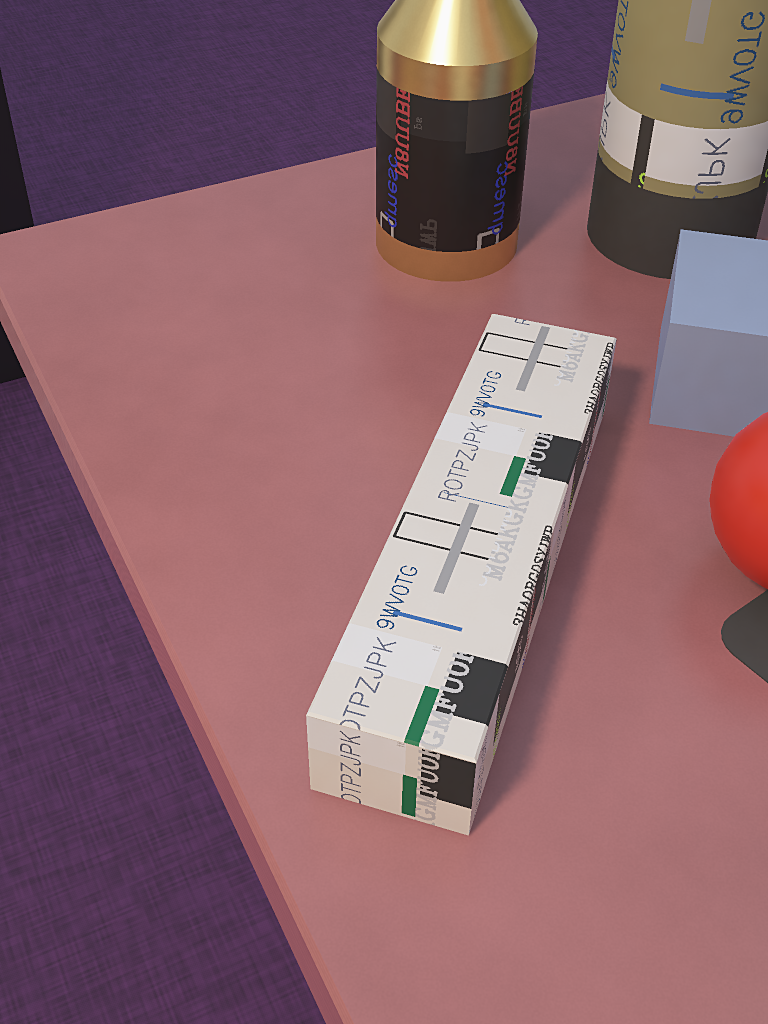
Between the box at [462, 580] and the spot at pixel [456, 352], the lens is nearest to the box at [462, 580].
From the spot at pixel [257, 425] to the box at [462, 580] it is 13.8 centimeters.
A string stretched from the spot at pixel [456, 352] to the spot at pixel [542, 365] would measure 7.2 centimeters.
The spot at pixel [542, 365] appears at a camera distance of 43.8 centimeters.
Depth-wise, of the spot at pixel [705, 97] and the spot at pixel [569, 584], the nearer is the spot at pixel [569, 584].
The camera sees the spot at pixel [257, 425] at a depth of 47.0 centimeters.
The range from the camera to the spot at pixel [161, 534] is 42.8 centimeters.
